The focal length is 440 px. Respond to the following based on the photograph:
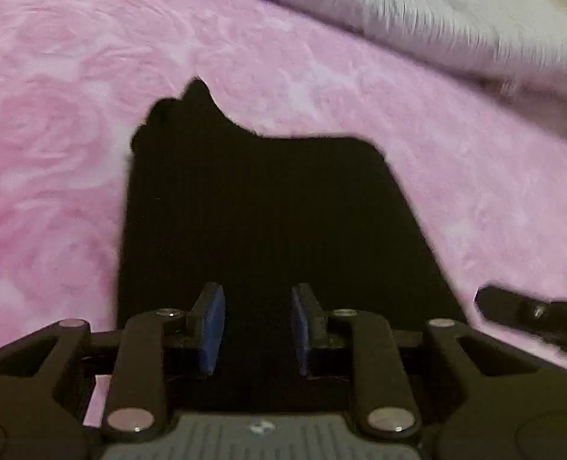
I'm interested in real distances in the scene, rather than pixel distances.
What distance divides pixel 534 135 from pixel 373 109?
0.59m

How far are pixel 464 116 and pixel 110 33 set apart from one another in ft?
2.02

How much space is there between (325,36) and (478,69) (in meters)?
0.41

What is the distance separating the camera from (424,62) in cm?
84.9

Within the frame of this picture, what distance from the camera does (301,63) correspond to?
1.893 ft

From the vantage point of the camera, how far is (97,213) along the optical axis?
258 mm

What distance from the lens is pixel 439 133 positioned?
0.64 m

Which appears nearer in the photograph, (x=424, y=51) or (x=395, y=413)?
(x=395, y=413)

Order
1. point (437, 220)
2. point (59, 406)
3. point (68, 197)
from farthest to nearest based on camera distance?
point (437, 220), point (68, 197), point (59, 406)

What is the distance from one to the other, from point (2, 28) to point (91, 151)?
0.20 meters

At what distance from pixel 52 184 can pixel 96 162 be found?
4.2 cm

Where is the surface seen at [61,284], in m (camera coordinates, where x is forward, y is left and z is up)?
(0.214, 0.116, -0.031)

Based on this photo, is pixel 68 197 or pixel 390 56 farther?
pixel 390 56

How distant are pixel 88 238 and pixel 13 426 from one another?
0.665ft

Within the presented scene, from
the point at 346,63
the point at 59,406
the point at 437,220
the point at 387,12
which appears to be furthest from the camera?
the point at 387,12

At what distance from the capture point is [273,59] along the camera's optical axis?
546 mm

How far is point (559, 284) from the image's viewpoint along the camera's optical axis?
482 mm

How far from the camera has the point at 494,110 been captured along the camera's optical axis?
889mm

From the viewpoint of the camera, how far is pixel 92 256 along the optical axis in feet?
0.77

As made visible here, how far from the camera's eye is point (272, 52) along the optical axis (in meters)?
0.56

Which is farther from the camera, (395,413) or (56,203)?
(56,203)

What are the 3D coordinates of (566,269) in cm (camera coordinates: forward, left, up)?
(52.5, -39.0, -6.3)

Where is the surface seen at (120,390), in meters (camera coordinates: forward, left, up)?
(0.070, 0.027, -0.028)
